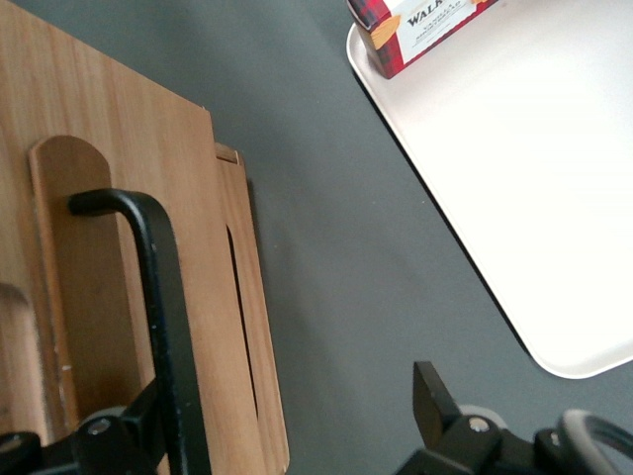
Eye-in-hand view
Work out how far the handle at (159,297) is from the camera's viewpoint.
11.6 centimeters

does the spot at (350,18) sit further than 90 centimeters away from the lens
no

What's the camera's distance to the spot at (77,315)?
13.2 centimeters

